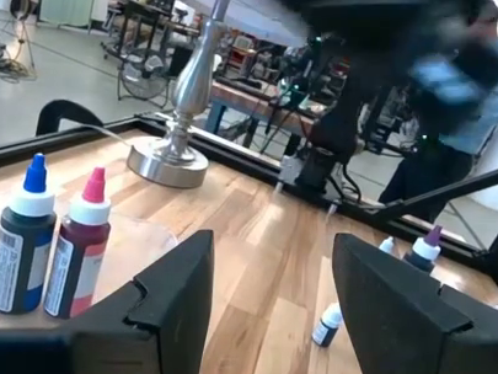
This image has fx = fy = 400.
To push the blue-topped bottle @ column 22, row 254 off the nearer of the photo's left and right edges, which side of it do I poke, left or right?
right

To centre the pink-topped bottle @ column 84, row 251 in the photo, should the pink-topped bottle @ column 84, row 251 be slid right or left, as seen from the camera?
right

